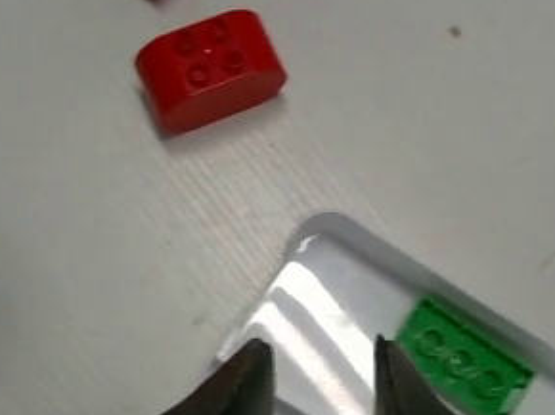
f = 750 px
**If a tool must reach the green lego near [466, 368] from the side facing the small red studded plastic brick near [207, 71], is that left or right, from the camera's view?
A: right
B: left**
B

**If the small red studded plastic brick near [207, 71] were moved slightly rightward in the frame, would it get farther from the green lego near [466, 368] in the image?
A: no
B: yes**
A

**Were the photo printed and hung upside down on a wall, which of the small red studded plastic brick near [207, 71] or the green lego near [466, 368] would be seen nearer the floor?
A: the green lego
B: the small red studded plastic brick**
B

